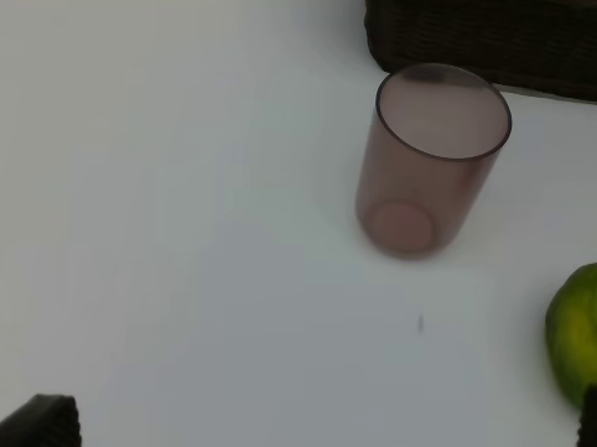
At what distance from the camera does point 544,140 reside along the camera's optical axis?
503 mm

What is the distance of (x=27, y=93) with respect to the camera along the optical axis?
19.01 inches

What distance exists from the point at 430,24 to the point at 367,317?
198 millimetres

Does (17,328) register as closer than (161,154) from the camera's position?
Yes

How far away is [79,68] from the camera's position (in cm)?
50.0

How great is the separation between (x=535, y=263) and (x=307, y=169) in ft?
0.486

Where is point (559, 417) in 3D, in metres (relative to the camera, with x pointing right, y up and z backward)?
(0.133, -0.099, -0.383)

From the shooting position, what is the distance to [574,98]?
0.527 m

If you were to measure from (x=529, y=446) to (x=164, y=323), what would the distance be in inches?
7.68

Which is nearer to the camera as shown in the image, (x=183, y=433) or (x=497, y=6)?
(x=183, y=433)

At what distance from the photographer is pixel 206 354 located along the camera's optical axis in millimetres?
387

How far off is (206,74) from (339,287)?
0.184 m

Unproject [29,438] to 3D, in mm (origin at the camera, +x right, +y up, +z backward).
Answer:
(-36, -29, -102)

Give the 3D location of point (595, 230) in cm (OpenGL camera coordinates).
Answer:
(18.2, -0.5, -46.1)

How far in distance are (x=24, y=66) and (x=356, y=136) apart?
220 millimetres

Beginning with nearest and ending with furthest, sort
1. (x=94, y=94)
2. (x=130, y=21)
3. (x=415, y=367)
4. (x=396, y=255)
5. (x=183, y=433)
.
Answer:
1. (x=183, y=433)
2. (x=415, y=367)
3. (x=396, y=255)
4. (x=94, y=94)
5. (x=130, y=21)

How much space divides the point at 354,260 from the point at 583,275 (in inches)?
4.84

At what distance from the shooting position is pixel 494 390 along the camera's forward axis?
1.277 ft

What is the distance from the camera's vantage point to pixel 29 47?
506mm

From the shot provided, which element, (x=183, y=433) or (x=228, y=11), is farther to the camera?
(x=228, y=11)

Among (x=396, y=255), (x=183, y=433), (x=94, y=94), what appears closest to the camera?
(x=183, y=433)

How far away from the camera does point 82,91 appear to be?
488 millimetres

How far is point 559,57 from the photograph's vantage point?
492 mm
